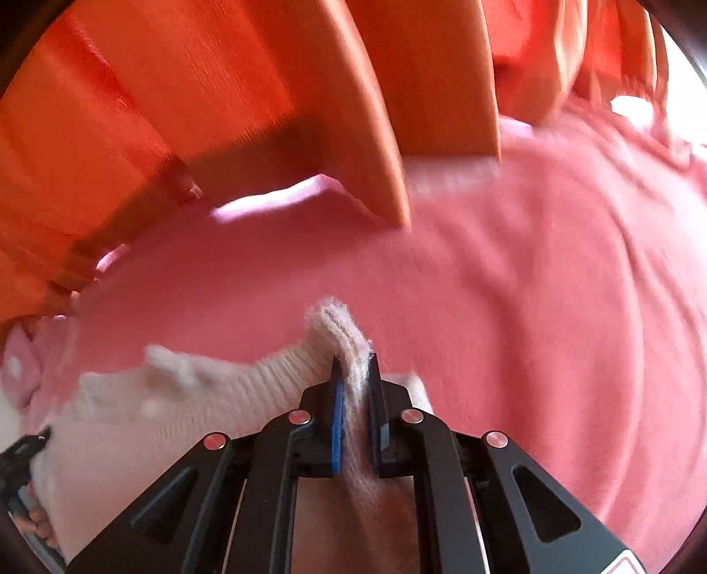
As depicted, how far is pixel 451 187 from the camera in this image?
19.5 centimetres

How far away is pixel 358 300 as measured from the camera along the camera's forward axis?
162 millimetres

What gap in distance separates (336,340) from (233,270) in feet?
0.418

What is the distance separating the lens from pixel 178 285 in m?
0.213

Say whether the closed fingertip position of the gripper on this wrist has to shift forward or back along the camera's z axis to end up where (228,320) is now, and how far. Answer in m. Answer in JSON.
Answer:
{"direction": "forward", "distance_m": 0.049}

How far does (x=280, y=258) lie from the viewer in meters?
0.196

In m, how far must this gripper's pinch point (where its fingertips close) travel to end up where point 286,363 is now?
0.033

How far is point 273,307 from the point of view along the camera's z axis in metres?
0.175

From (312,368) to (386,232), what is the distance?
10.9 cm

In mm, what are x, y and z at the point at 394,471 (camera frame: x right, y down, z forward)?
(12, 47, 63)

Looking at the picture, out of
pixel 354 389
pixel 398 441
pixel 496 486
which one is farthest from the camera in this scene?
pixel 354 389

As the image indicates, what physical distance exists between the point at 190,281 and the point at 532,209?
0.289 metres

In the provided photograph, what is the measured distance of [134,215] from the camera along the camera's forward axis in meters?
0.273

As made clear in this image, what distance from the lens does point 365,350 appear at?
111 millimetres

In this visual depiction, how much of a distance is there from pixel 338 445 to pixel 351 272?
0.396 feet

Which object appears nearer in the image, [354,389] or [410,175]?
[354,389]

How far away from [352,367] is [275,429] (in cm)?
4.1

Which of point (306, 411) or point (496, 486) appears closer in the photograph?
point (496, 486)

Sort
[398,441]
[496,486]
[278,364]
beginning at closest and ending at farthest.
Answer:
[496,486] < [398,441] < [278,364]

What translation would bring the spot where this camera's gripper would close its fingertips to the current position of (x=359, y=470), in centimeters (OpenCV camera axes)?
(0.2, 2.2, -4.9)

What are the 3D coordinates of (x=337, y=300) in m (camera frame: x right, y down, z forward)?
(-0.007, -0.001, 0.166)

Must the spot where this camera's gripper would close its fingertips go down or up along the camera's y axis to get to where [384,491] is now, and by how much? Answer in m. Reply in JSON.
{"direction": "down", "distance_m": 0.030}

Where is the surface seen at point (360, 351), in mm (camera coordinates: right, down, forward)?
(4, 21, 109)

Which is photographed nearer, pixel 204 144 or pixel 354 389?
pixel 354 389

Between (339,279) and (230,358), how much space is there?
0.287 feet

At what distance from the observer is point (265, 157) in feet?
0.765

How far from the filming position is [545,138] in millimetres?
207
